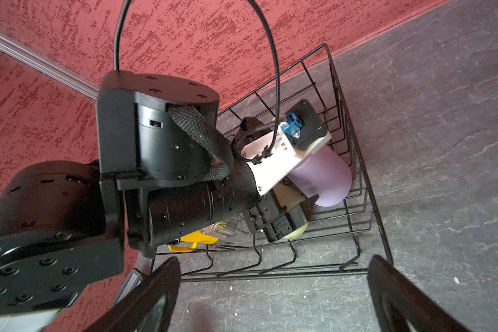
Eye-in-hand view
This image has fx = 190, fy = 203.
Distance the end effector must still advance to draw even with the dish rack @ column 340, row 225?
About 186 mm.
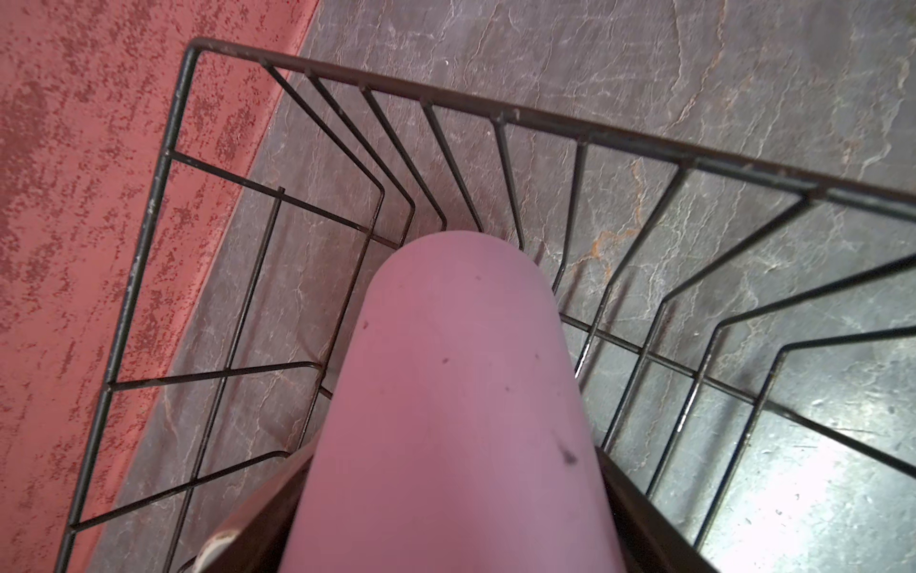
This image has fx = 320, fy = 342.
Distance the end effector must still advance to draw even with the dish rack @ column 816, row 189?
About 7 mm.
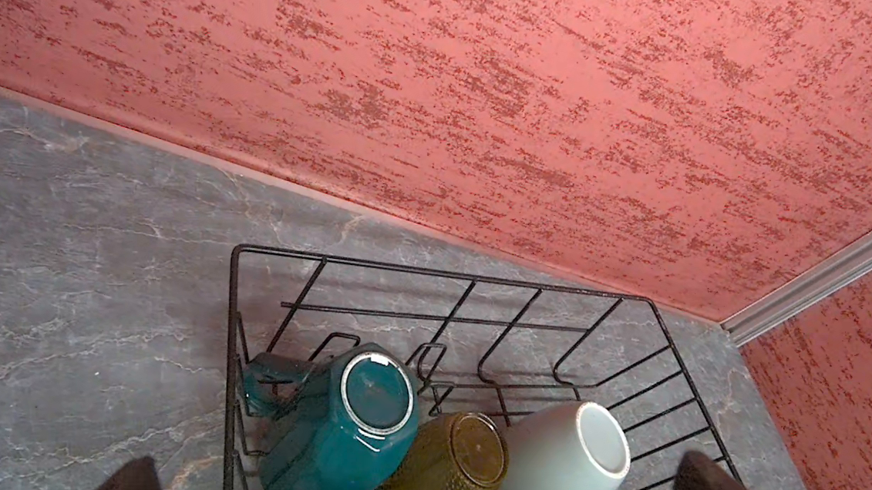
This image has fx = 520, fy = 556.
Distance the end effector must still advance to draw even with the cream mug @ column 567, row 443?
About 202 mm.
